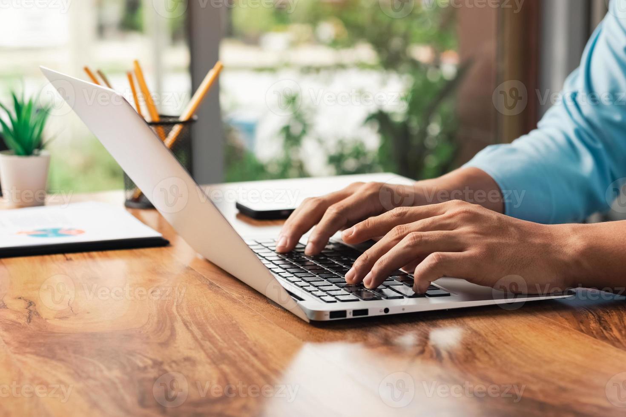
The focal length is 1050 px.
Please, the length of the yellow pencil at (190, 109), in m?
about 0.171m
Measure the width of the black mesh pencil holder from the image. Use m.
about 0.069m
Now find how far the black smartphone at (264, 211) is from the laptop keyboard at (332, 274). Use m.
about 0.276m
Which of these two is further from the camera: the laptop keyboard, the yellow pencil at (190, 109)?
the yellow pencil
